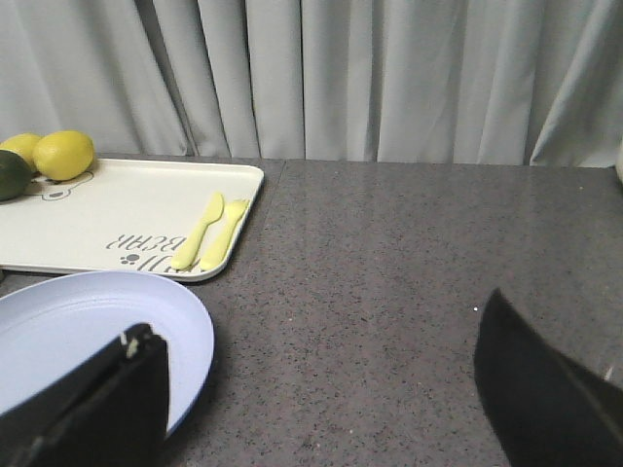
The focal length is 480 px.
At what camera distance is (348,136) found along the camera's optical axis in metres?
0.730

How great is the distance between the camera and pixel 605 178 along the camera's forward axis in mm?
686

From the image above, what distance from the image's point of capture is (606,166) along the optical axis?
719 mm

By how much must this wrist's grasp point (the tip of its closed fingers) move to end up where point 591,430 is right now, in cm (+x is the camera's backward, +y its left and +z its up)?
(4.6, -3.9, 0.1)

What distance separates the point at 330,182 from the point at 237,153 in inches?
6.80

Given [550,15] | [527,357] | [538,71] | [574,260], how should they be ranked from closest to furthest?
[527,357] < [574,260] < [550,15] < [538,71]

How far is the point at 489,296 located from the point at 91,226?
451 millimetres

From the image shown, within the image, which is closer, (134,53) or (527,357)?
(527,357)

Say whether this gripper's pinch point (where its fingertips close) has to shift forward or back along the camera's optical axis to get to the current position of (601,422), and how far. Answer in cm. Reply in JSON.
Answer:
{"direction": "back", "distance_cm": 4.7}

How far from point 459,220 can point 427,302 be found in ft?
0.548

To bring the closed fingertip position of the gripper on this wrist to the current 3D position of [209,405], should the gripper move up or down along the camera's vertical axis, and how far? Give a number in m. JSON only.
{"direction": "down", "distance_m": 0.106}

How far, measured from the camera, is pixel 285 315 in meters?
0.445

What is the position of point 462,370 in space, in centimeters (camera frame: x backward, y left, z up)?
(-39.0, -12.5, -12.0)

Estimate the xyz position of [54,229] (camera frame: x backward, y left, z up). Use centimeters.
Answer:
(-56.8, 29.9, -0.8)

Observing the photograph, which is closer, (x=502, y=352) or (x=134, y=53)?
(x=502, y=352)

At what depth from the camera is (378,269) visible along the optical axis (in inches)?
19.90

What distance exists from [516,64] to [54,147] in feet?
2.052

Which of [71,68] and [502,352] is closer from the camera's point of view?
[502,352]

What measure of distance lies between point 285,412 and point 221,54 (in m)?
0.504

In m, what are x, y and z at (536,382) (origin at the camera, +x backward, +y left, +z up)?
(-0.087, -0.041, -0.029)

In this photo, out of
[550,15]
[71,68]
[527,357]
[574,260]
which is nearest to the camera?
[527,357]

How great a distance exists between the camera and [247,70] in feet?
2.290

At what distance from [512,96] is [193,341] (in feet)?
1.764

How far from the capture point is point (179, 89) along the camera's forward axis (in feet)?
2.324

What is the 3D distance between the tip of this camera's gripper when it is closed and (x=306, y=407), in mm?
266

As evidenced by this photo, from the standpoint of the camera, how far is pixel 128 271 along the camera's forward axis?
0.452 meters

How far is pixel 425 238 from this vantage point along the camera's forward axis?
556 millimetres
